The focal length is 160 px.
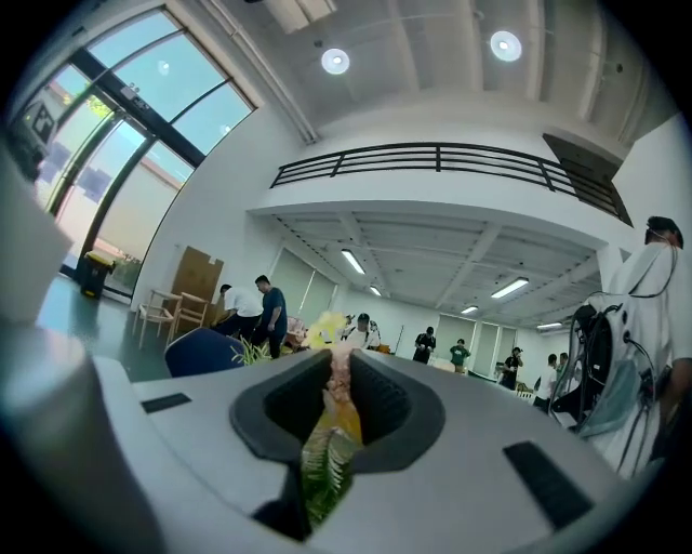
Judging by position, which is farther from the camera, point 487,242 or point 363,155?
point 363,155

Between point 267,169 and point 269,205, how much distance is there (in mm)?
1222

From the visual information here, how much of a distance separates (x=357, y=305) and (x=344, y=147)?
4.823m

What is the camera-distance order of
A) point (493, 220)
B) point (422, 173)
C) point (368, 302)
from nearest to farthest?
point (493, 220) → point (422, 173) → point (368, 302)

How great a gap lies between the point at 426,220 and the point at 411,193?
0.711 meters

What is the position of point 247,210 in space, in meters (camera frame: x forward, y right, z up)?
(2.859, -1.963, 1.260)

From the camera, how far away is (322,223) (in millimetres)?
3112

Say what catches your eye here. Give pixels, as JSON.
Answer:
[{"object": "flowers", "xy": [329, 421]}]

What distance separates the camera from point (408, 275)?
13.599 ft

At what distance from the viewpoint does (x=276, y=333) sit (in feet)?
8.310

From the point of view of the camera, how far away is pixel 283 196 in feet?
7.990

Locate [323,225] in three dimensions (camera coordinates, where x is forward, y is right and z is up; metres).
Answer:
(3.179, -0.434, 0.961)

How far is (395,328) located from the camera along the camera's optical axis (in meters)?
5.026

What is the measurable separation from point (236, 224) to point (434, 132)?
12.927 feet

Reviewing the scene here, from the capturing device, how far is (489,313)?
4.170 m

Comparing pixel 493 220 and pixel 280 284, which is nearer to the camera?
pixel 493 220

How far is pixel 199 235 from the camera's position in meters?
2.190

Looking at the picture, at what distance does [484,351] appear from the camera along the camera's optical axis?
13.038 ft
